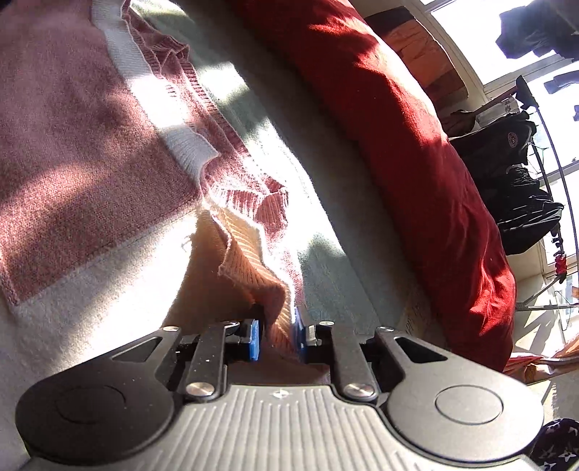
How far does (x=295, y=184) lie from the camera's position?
0.262 m

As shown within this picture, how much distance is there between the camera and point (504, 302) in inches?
16.54

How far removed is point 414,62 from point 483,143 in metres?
0.582

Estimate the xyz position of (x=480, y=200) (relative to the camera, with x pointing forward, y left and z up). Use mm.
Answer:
(501, -472, 114)

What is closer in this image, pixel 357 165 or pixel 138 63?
pixel 138 63

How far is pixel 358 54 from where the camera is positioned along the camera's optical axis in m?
0.321

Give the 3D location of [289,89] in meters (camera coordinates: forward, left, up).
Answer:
(0.332, -0.013, 0.224)

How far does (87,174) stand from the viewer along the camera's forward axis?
112 mm

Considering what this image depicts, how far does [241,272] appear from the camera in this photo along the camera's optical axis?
134mm

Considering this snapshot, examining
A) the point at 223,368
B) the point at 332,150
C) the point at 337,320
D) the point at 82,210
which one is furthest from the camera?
the point at 332,150

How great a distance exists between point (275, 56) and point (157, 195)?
34.7 cm

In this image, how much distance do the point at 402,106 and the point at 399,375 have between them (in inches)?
15.45

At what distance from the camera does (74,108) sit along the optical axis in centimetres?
11.5

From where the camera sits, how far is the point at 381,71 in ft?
1.069

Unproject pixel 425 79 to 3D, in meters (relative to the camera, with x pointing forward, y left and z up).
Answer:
(1.059, -0.764, 0.890)

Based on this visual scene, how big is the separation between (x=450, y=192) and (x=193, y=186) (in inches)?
15.48

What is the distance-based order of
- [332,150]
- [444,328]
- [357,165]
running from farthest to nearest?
[444,328], [357,165], [332,150]

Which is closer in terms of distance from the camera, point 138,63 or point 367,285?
point 138,63

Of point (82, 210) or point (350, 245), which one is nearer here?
point (82, 210)

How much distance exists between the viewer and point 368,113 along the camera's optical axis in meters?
0.341

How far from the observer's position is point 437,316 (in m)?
0.453

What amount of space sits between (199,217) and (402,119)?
13.03 inches

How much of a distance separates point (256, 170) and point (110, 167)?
124mm
